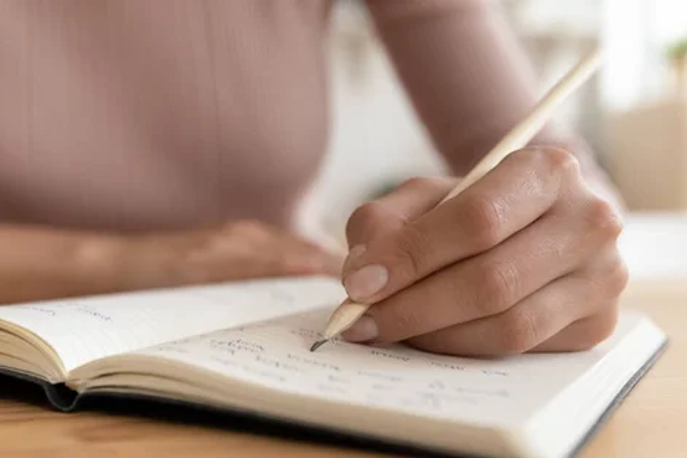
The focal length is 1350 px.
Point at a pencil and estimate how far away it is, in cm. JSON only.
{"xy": [482, 169], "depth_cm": 42.6}
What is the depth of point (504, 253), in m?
0.399
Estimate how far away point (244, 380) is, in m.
0.347
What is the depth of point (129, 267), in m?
0.596
